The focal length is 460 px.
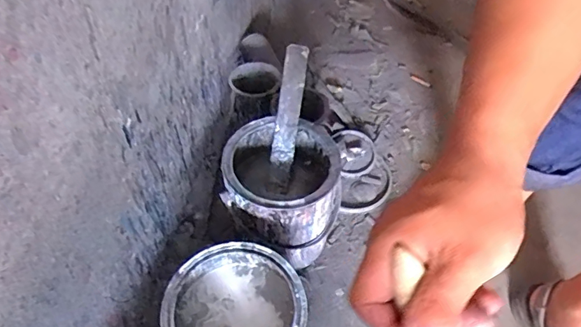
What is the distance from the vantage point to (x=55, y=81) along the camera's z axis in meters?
0.375

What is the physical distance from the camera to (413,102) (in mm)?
1058

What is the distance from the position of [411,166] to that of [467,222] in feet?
2.325

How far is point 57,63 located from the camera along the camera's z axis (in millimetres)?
371

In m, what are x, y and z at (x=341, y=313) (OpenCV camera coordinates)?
(0.080, 0.236, 0.725)

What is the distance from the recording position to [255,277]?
618 mm

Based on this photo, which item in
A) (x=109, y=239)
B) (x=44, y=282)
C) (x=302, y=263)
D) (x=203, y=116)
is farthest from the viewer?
(x=203, y=116)

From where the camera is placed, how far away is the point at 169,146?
0.687 meters

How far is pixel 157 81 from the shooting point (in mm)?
596

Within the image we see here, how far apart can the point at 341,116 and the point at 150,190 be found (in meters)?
0.465

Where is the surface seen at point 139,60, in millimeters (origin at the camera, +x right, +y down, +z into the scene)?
(-174, -118, 536)

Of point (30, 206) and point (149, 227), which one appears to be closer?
point (30, 206)

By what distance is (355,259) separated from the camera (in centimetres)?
78.7

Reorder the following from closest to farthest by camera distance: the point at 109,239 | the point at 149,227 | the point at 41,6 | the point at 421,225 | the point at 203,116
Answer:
the point at 421,225
the point at 41,6
the point at 109,239
the point at 149,227
the point at 203,116

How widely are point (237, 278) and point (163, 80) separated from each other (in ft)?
0.923

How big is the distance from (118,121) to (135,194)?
11.9cm

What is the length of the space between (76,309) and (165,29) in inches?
13.87

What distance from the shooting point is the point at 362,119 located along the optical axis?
97.9cm

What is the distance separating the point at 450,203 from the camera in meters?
0.239

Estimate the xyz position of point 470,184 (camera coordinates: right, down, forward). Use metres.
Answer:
(0.093, 0.011, 0.242)

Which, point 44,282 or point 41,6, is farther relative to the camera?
point 44,282

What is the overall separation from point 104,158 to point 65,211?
80 mm
